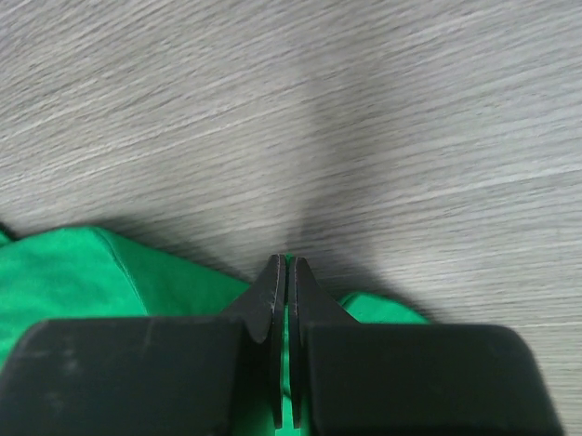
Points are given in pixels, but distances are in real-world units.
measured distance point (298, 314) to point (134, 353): 0.055 metres
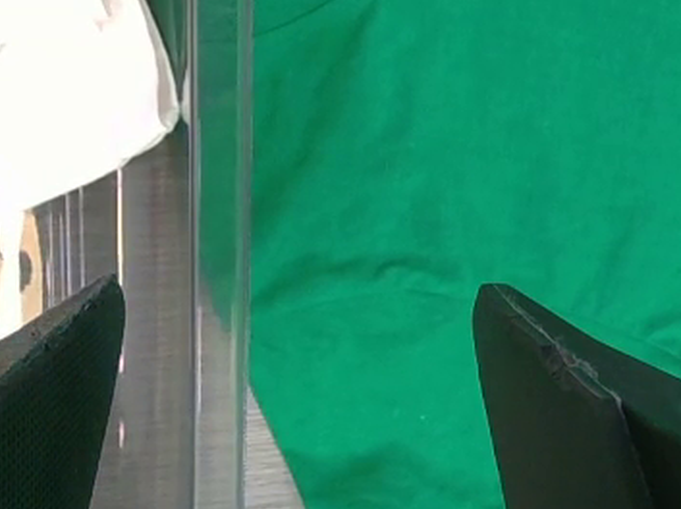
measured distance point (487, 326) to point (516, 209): 0.159 metres
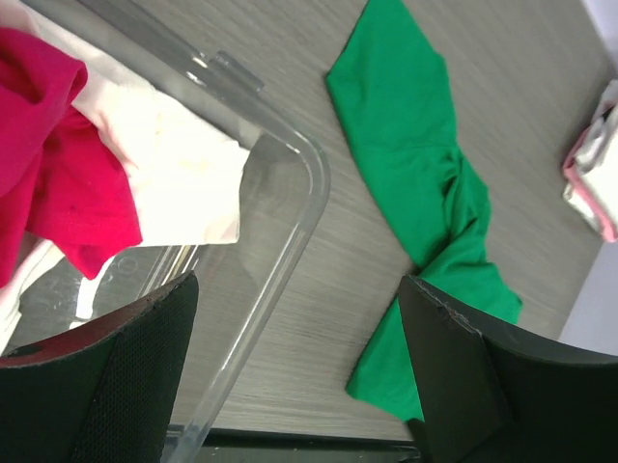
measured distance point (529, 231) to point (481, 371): 0.622 metres
